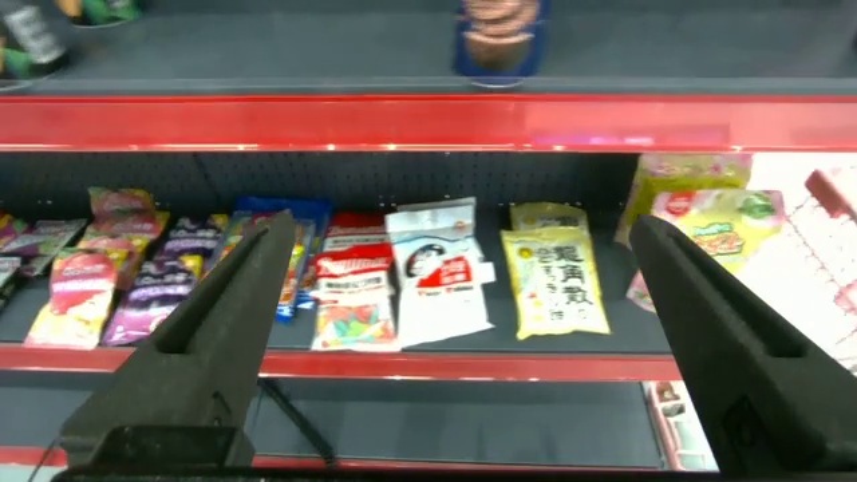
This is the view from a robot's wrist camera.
> Would it be incorrect to say the yellow packet located at (549, 252) sits farther from the lens than the blue canister?
no
> Comparing closeness to the camera, which of these claims is a mistake: the yellow packet located at (549, 252) is nearer or the blue canister is nearer?
the yellow packet is nearer
